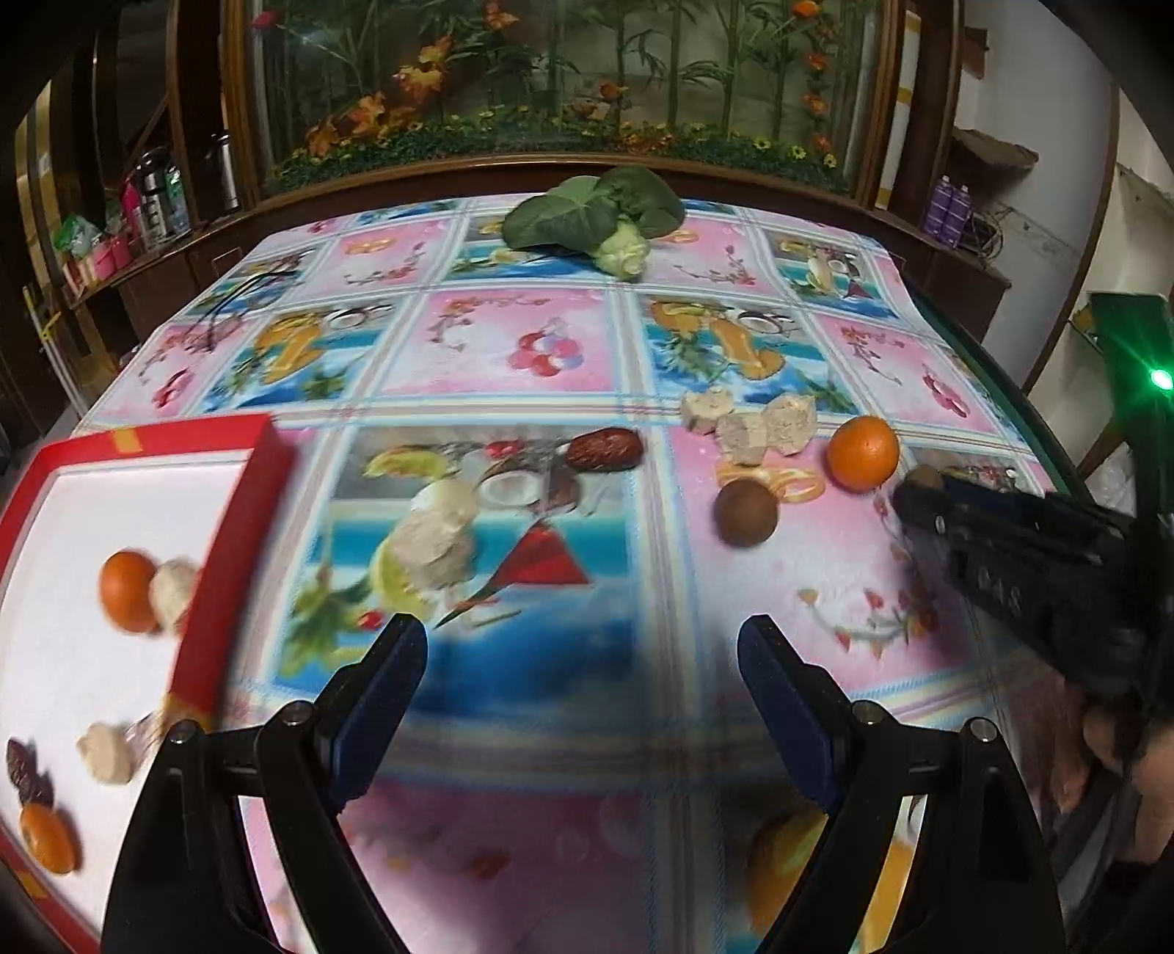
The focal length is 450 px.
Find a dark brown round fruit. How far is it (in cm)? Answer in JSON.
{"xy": [743, 508], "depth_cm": 15.0}
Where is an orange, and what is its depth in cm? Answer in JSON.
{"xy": [866, 448], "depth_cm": 16.4}
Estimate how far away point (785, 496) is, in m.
0.180
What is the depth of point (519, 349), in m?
0.242
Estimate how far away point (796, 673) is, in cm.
8.3
